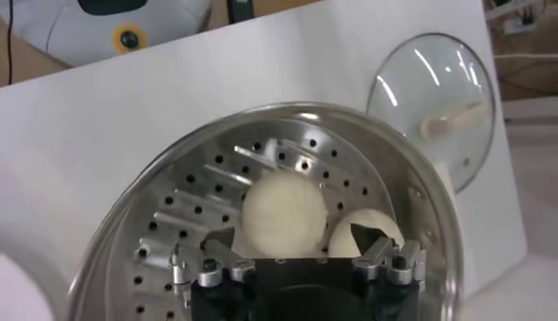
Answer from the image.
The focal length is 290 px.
What's the straight distance from the surface at x=530, y=171 over to the surface at x=466, y=142?
[A] 608mm [B] 378mm
Answer: [A]
What's the straight distance from the surface at x=468, y=53 over to the surface at x=87, y=278?
[A] 635mm [B] 956mm
Answer: [A]
What's the straight distance from the surface at x=41, y=103 over to the surface at x=523, y=216?
[A] 606mm [B] 1027mm
Answer: [B]
